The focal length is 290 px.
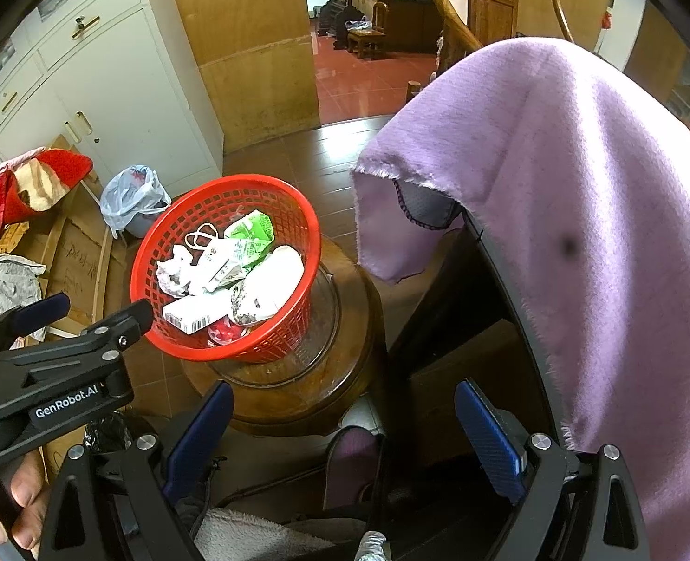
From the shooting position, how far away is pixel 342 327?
1.358 ft

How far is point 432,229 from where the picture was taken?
0.198 meters

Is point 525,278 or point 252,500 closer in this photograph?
point 525,278

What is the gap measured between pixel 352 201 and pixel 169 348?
3.055ft

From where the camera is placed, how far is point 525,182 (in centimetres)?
9.3

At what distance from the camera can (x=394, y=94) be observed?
1658 millimetres

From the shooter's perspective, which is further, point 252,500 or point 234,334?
point 252,500

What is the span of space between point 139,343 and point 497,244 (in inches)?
42.23

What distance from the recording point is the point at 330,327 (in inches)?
16.21

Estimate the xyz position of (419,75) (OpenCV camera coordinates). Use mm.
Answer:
(606, -1701, 1858)

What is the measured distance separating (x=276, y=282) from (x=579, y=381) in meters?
0.275

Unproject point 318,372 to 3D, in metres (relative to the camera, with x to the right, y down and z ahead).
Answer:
(-0.037, 0.128, 0.386)

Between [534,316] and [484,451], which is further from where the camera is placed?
[534,316]

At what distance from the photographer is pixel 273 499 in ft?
1.924

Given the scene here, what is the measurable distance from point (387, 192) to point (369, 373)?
1.047 ft

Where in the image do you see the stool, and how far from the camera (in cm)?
(297, 396), 37.1 cm

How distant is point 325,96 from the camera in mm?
1651

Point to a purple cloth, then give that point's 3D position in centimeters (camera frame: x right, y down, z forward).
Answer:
(576, 218), at (7.7, -2.2, 7.1)

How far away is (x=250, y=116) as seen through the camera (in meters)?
1.235
